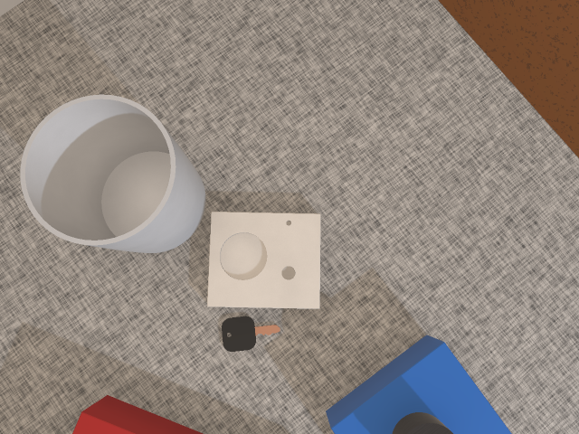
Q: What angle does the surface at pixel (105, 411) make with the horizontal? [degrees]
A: 90
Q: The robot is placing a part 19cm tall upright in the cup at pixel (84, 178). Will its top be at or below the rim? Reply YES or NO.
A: NO
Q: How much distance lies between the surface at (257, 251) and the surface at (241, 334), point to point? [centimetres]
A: 7
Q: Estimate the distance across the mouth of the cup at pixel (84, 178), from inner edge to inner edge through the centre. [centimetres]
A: 9
